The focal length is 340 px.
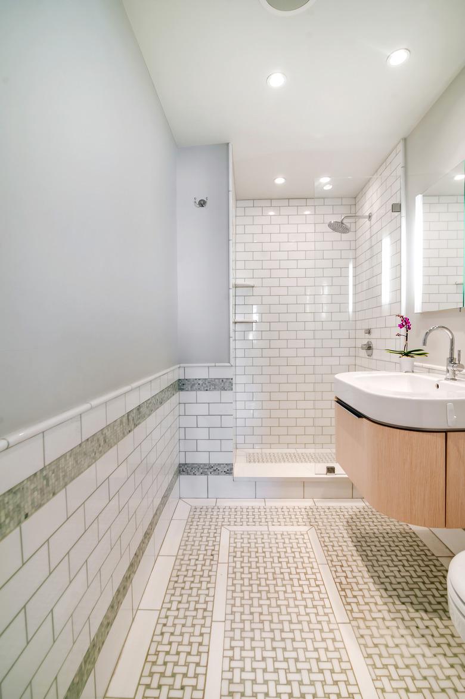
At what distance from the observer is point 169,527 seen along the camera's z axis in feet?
6.97

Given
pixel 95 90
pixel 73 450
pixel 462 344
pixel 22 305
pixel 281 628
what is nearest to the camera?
pixel 22 305

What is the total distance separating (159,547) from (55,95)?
204cm

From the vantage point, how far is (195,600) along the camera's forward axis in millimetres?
1555

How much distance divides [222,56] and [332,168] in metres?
1.39

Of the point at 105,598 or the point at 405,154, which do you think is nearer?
the point at 105,598

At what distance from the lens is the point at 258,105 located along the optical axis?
6.58 feet

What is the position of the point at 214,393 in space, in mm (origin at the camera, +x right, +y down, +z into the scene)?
(-129, 319, 2492)

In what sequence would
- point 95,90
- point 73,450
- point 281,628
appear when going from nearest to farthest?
point 73,450 → point 95,90 → point 281,628

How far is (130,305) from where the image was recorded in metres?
1.46

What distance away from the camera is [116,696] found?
112 centimetres

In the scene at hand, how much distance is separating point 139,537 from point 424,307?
6.73 ft

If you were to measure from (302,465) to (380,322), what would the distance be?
1.26 m

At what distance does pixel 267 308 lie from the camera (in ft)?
10.3

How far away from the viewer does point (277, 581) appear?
167 cm

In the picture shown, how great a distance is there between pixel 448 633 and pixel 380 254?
2.23 m

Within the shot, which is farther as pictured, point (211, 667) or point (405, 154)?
point (405, 154)

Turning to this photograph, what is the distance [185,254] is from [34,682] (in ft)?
7.37

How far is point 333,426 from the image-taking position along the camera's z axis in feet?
9.46

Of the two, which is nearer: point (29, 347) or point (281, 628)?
point (29, 347)

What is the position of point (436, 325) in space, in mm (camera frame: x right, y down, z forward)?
(1177, -138, 1966)

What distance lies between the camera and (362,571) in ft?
5.64

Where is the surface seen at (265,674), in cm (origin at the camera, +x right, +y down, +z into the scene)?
(12, 115, 121)
